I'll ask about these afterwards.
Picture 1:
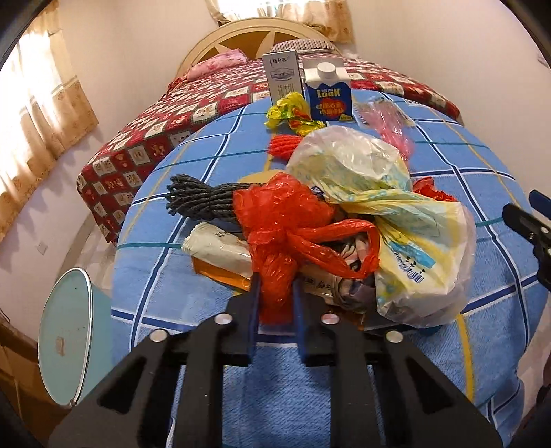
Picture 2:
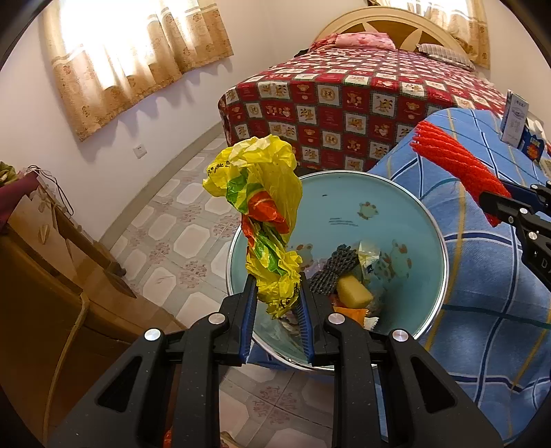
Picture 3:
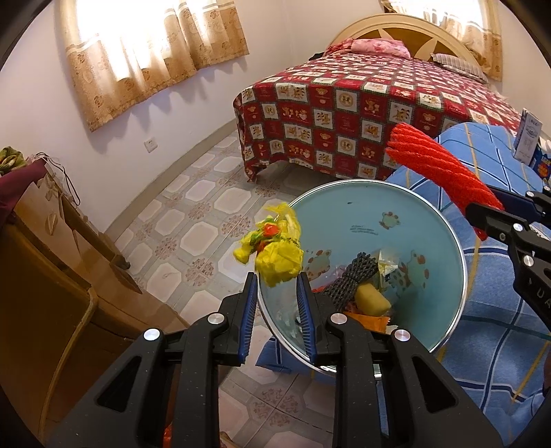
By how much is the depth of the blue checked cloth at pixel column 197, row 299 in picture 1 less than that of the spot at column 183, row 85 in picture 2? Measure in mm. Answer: 1169 millimetres
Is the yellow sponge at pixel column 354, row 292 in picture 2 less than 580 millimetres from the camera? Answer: yes
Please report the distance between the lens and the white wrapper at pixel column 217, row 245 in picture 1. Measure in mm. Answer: 150 millimetres
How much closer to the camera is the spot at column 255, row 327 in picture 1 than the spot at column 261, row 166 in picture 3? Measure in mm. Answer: 1064 millimetres
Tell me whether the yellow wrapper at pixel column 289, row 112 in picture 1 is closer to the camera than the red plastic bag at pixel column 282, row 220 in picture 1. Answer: no
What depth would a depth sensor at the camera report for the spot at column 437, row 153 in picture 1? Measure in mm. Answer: 212 millimetres
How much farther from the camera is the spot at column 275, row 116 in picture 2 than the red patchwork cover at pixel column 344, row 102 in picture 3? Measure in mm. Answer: 179 millimetres
